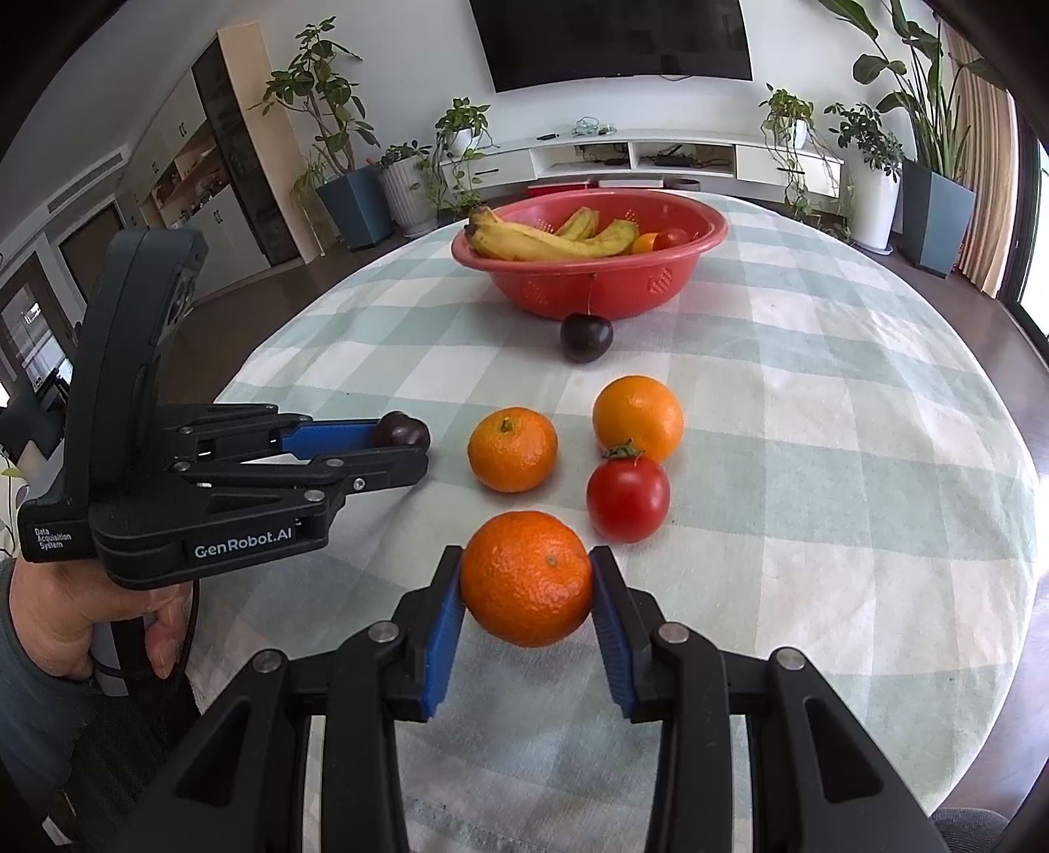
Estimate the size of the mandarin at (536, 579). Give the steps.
True size ≈ 3.5 cm
Opposite edges: (460, 579), (593, 579)
Apparent size = 593 - 460 = 133 px
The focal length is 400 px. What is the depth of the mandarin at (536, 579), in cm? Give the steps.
Depth = focal length · true size / apparent size = 400 · 3.5 / 133 = 10.5 cm
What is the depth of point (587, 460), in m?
0.18
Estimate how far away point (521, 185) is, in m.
1.88
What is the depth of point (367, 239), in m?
2.17
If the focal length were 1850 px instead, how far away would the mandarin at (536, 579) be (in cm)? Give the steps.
Depth = focal length · true size / apparent size = 1850 · 3.5 / 133 = 48.7 cm
